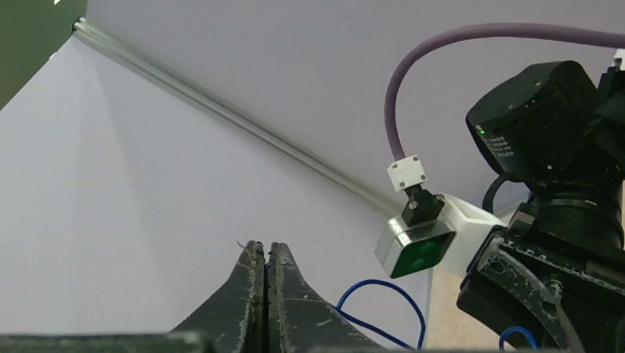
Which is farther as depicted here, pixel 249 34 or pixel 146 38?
pixel 146 38

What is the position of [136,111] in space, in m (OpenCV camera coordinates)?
(-0.360, -0.133, 0.925)

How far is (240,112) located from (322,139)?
191 millimetres

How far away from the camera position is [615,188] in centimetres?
31.9

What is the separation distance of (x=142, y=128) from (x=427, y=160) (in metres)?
0.593

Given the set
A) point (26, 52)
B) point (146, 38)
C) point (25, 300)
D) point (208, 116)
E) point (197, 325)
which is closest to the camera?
point (197, 325)

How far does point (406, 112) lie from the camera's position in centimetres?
93.1

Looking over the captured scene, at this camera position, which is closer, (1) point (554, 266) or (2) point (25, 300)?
(1) point (554, 266)

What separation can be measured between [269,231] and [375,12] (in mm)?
457

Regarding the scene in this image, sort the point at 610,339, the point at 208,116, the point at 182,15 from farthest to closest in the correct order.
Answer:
the point at 208,116 > the point at 182,15 > the point at 610,339

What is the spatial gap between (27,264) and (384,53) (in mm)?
690

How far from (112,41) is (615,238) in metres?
0.935

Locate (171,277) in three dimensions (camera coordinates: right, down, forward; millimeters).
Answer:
(-249, 178, 796)

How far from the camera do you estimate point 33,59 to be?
294.6 cm

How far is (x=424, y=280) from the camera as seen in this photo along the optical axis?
108.8cm

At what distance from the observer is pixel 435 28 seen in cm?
79.0

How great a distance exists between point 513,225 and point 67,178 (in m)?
0.745

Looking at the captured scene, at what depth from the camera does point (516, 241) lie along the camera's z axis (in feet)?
0.912

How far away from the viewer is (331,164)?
3.562ft

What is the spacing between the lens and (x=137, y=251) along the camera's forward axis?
785mm

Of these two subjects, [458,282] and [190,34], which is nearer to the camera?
[190,34]

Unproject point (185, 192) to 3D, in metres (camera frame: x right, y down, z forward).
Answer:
(-0.249, 0.031, 0.894)

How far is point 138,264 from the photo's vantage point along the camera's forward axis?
30.58 inches
